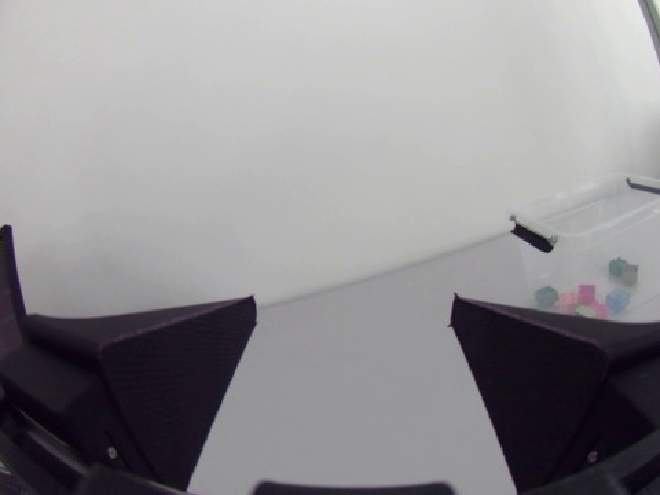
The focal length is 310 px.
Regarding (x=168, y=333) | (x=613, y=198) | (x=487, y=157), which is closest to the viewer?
(x=168, y=333)

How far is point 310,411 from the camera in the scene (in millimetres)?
408

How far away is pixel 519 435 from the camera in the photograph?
58mm

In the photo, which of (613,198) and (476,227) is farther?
(476,227)

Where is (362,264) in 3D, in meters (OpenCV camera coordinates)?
(0.081, 0.044, 0.787)

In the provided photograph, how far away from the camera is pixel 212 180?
72.3cm

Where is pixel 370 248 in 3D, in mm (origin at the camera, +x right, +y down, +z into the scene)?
(101, 2, 775)

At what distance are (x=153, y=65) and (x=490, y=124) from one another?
908mm

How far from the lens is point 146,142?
2.266 ft

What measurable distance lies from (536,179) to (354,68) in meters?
0.584

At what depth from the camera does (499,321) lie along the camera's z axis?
69 mm

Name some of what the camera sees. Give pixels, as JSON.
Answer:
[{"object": "container", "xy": [601, 226]}]

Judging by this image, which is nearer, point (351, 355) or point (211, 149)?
point (351, 355)

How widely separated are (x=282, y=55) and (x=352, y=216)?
1.416 feet

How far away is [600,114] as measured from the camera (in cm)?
65.1

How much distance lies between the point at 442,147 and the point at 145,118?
0.778 metres

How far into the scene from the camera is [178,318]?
0.067 metres

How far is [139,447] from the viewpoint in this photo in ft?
0.152
